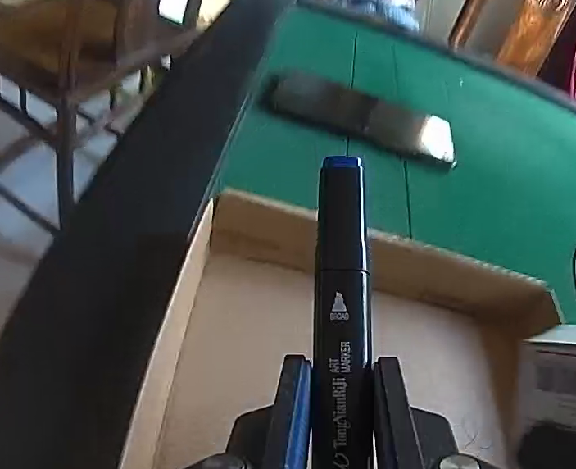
From this vantage point, how far off is the surface at <450, 17>?
Options: 116.8 cm | 199.9 cm | 68.2 cm
Answer:
199.9 cm
Does the surface at <478, 248> appear closer to the camera than the surface at <73, 295> in this picture?
Options: Yes | No
Answer:
No
Find which of the surface at <573, 291> and the surface at <360, 276> lies farther from the camera.
Options: the surface at <360, 276> | the surface at <573, 291>
Answer:
the surface at <573, 291>
Could you tell me how far apart the surface at <394, 106> and the surface at <573, 291> really are?
Options: 22.4 cm | 13.4 cm | 8.0 cm
Answer:
22.4 cm
How far away from the viewer does the surface at <11, 233> sit?
Options: 110.6 cm | 179.3 cm | 42.1 cm | 68.3 cm
Answer:
110.6 cm
Could you tell me how far apart the surface at <360, 276> and the surface at <11, 233> really are?
Options: 242.3 cm | 120.7 cm
Answer:
120.7 cm
